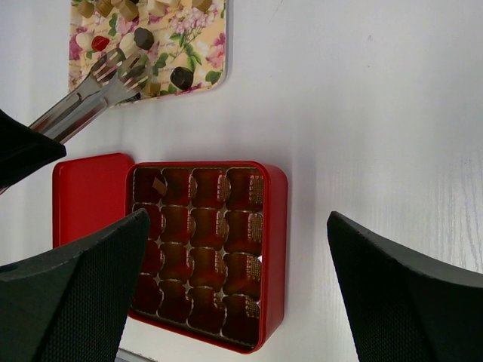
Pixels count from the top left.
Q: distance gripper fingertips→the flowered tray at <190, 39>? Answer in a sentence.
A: From the fingertips, the distance to the flowered tray comes to 0.315 metres.
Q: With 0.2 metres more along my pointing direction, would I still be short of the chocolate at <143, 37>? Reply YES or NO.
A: YES.
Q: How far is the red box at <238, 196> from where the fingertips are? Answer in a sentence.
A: The distance from the fingertips to the red box is 0.174 metres.
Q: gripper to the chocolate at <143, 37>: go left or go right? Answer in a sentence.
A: To line up with the chocolate at <143, 37>, the gripper must shift left.
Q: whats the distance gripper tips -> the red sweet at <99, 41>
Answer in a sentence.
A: Distance from the claw tips to the red sweet at <99, 41> is estimated at 0.436 metres.
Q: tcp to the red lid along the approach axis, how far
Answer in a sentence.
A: The gripper's remaining advance to be level with the red lid is 0.214 metres.
